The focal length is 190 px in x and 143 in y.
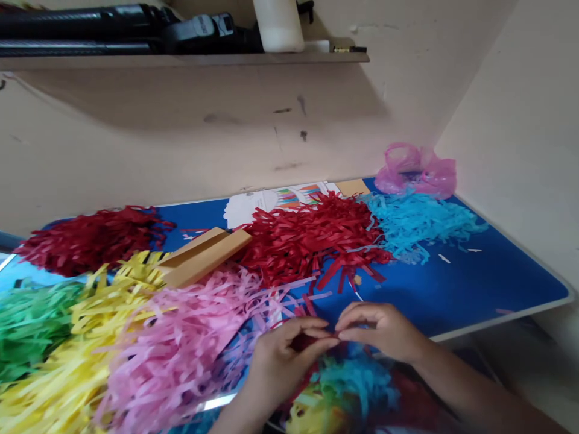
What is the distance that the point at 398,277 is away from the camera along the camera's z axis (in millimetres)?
371

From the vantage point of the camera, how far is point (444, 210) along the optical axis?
1.315 feet

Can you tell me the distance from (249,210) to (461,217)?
0.568 meters

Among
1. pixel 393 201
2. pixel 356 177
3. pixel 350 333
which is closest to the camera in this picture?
pixel 350 333

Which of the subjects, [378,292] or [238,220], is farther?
[238,220]

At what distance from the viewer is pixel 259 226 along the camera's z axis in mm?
524

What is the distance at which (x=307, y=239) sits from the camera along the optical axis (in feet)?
1.540

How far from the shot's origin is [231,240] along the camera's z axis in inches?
17.16

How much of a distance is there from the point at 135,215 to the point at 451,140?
94.0 cm

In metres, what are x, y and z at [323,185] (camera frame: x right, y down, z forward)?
(0.118, -0.145, 0.640)

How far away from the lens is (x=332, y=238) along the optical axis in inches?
17.17

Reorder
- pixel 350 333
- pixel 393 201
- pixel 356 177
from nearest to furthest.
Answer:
pixel 350 333, pixel 393 201, pixel 356 177

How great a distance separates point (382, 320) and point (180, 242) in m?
0.523

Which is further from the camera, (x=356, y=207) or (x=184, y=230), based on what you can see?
(x=184, y=230)

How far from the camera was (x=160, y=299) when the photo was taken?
404mm

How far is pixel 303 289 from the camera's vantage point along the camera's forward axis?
1.324ft

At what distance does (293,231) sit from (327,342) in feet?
0.948

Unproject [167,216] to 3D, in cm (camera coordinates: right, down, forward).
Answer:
(-34.4, -0.2, 65.2)

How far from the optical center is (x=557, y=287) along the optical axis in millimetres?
277

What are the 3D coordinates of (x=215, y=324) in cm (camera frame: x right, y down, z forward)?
(-12.9, 26.2, 38.7)

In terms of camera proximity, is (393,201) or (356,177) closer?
(393,201)

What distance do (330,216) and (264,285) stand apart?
0.256 meters

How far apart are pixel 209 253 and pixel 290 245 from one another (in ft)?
0.533
